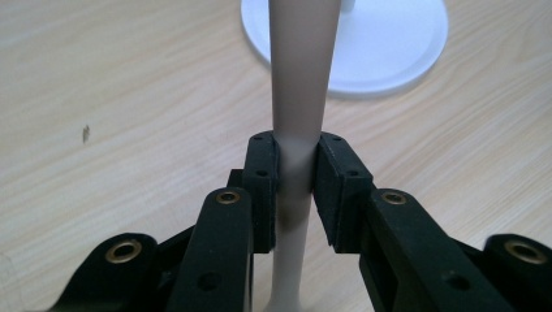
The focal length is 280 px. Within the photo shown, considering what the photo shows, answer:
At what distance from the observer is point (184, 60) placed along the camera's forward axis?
0.270 meters

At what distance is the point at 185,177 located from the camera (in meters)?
0.227

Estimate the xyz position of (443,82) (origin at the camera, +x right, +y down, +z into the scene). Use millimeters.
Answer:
(161, -71, 269)

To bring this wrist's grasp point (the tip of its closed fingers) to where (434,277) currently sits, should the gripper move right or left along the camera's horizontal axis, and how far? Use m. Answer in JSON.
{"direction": "right", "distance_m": 0.019}

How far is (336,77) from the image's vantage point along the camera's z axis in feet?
0.837

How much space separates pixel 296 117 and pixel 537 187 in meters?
0.256

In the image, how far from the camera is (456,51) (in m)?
0.284

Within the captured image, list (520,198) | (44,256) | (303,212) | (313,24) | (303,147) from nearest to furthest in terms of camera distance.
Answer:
(313,24) → (303,147) → (303,212) → (44,256) → (520,198)

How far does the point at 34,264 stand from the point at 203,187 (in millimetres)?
129

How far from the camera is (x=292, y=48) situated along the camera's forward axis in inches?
2.87

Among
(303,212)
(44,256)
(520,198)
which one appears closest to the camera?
(303,212)

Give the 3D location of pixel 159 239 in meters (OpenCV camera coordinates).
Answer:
(-0.086, 0.062, 0.209)

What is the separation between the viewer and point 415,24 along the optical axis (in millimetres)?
282

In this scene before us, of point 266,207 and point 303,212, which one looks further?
point 303,212

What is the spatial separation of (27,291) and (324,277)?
0.206m

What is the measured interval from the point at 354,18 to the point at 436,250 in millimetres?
279

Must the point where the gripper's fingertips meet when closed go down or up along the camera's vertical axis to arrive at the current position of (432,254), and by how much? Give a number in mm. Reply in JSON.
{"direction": "down", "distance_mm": 18}

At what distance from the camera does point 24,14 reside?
0.284m

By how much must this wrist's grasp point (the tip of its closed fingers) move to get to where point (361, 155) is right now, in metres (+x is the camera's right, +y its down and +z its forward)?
(0.062, -0.003, 0.126)

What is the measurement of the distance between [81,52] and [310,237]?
0.894 feet

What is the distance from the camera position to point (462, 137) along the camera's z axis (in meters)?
0.247

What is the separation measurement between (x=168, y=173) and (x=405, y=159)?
0.645 ft

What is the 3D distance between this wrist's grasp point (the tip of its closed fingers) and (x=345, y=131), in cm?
14.5

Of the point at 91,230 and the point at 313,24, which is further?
the point at 91,230

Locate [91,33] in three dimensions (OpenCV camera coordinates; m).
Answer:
(-0.183, -0.123, 0.278)

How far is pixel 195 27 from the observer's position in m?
0.285

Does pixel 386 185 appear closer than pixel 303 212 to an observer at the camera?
No
